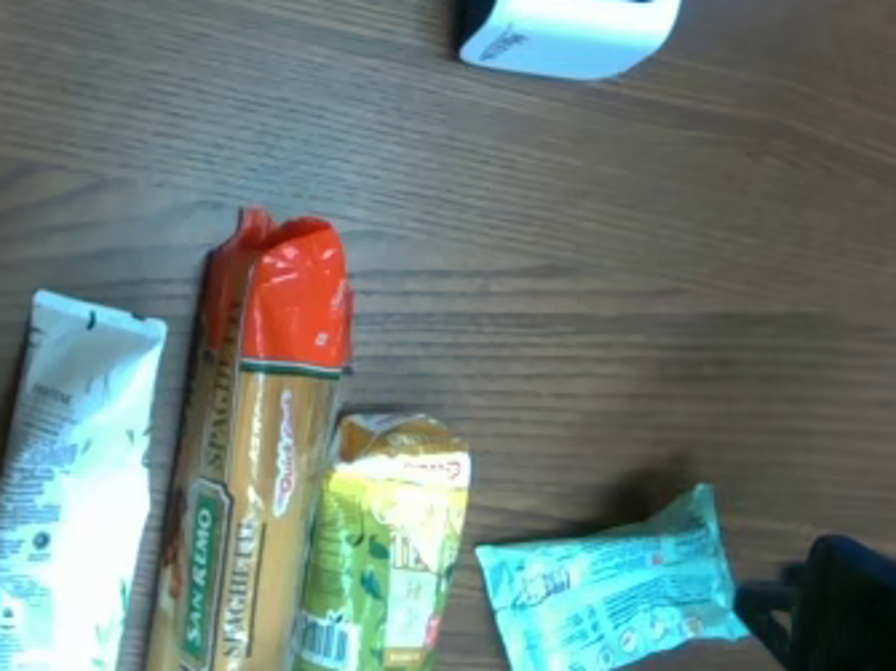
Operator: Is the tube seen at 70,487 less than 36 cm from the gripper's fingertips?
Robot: Yes.
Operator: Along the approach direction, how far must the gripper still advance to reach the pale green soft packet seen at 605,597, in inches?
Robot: 9.8 in.
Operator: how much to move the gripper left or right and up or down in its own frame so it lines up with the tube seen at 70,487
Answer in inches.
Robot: Left by 4.0 in / down by 6.3 in.
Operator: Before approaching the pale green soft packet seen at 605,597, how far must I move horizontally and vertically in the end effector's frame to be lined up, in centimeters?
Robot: Right by 14.2 cm / down by 26.3 cm.
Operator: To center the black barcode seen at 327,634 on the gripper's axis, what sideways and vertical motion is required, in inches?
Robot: Right by 0.1 in / down by 9.1 in.
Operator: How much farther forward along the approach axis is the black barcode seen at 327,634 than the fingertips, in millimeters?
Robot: 199 mm.
